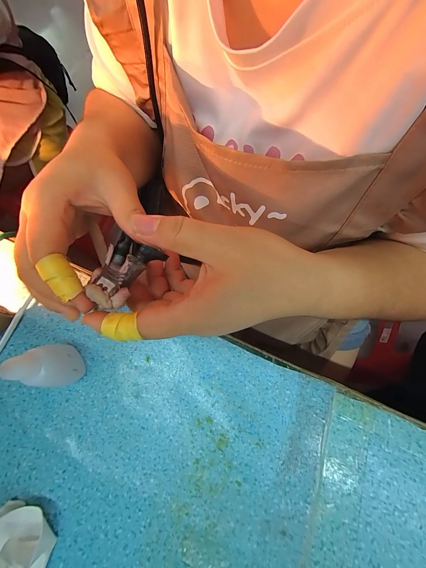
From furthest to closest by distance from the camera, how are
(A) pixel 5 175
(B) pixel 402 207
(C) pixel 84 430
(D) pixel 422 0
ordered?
(A) pixel 5 175
(C) pixel 84 430
(B) pixel 402 207
(D) pixel 422 0

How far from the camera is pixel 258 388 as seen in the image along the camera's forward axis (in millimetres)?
198

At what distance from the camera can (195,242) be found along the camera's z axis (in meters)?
0.124

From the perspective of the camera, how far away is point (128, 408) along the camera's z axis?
0.193 metres

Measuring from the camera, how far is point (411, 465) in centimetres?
17.9

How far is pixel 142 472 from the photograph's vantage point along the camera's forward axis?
179 millimetres

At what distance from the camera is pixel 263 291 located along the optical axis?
0.404 feet

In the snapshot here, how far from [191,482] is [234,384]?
8.0 centimetres

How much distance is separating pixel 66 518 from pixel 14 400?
0.327 feet

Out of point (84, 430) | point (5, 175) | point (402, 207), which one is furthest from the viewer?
point (5, 175)

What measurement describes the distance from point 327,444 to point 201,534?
0.382 feet

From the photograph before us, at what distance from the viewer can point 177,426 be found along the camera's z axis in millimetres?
189

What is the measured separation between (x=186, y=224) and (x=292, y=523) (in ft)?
0.744

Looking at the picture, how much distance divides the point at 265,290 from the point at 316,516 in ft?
0.603

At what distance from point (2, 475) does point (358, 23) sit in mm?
380

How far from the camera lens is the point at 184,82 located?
0.594ft

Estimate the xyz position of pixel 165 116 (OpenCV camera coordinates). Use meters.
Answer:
(-0.046, -0.162, 0.219)

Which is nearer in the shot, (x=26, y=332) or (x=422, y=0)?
(x=422, y=0)

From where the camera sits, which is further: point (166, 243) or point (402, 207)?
point (402, 207)

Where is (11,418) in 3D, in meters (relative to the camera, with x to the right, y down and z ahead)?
(-0.170, 0.113, 0.191)

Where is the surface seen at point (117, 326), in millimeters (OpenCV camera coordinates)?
(-55, 24, 130)

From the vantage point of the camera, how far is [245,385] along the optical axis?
19.9 centimetres

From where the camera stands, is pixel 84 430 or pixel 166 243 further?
pixel 84 430
